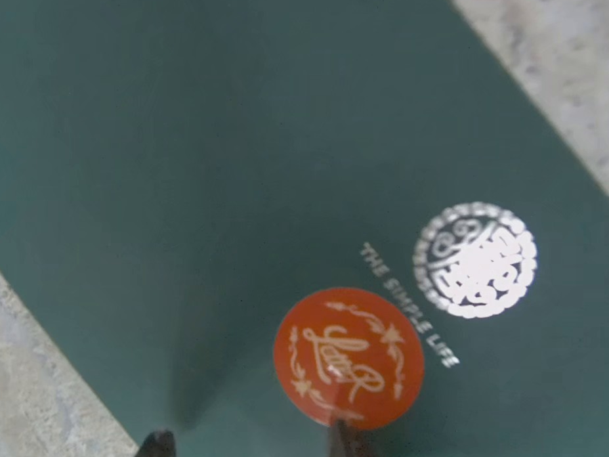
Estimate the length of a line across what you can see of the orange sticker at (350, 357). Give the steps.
Physical size: about 3.2 cm
Edge pixels: (273, 350), (423, 365)
Size in pixels = sqrt((423 - 273)^2 + (365 - 350)^2) = 151 px
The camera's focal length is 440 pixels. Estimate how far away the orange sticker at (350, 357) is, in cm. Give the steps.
Distance from the camera = focal length * physical size / size in pixels = 440 * 3.2 / 151 = 9.3 cm
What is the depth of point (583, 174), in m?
0.08
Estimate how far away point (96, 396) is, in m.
0.11
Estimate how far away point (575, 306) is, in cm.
8.5
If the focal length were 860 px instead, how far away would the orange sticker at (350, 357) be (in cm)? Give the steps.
Distance from the camera = focal length * physical size / size in pixels = 860 * 3.2 / 151 = 18.2 cm
